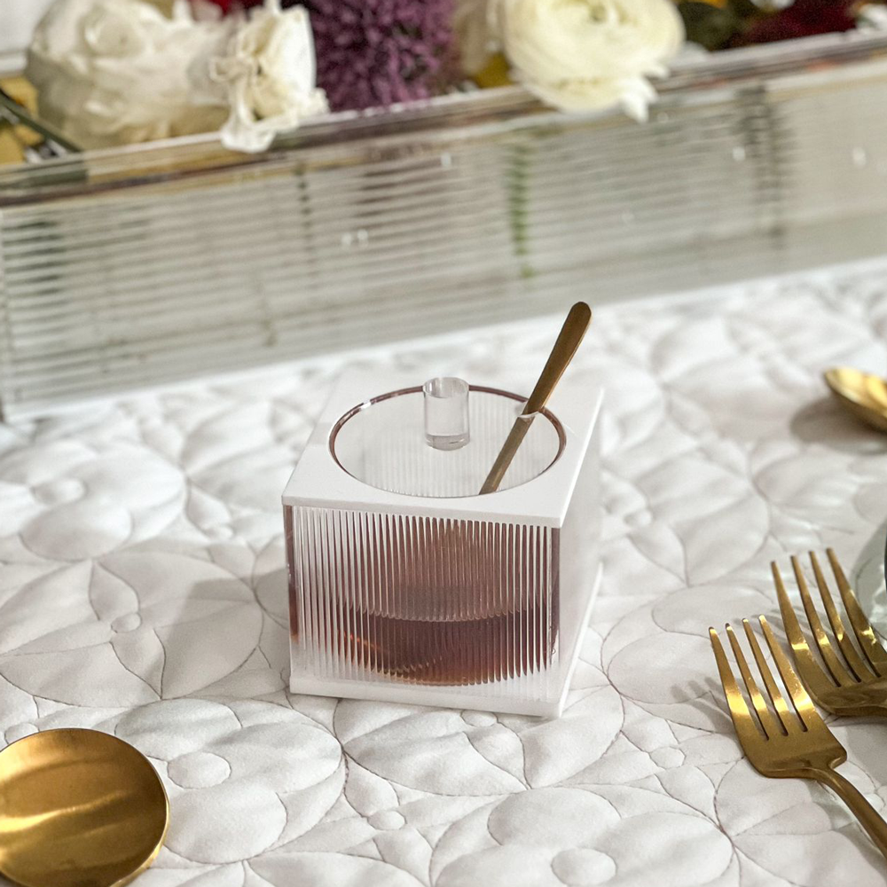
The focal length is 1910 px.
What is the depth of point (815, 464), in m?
0.66
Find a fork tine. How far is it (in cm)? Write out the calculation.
Location: (800, 642)
Endpoints: (770, 564), (821, 695)
Size in pixels = √((821 − 770)² + (695 − 564)²) = 141 px
Real size ≈ 4.0 cm
Distance = focal length × real size / size in pixels = 1910 × 4.0 / 141 = 54.2 cm
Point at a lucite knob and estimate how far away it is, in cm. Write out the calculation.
Location: (446, 412)
Endpoints: (444, 376), (448, 449)
Size in pixels = √((448 − 444)² + (449 − 376)²) = 73 px
Real size ≈ 2.0 cm
Distance = focal length × real size / size in pixels = 1910 × 2.0 / 73 = 52.3 cm
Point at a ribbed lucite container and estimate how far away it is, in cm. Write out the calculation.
Location: (443, 551)
Endpoints: (302, 692), (600, 391)
Size in pixels = √((600 − 302)² + (692 − 391)²) = 424 px
Real size ≈ 11.8 cm
Distance = focal length × real size / size in pixels = 1910 × 11.8 / 424 = 53.2 cm
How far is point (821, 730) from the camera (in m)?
0.52
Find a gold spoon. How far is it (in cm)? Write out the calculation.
Location: (542, 390)
Endpoints: (482, 495), (586, 305)
Size in pixels = √((586 − 482)² + (495 − 305)²) = 217 px
Real size ≈ 6.1 cm
Distance = focal length × real size / size in pixels = 1910 × 6.1 / 217 = 53.7 cm
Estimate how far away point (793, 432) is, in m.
0.68
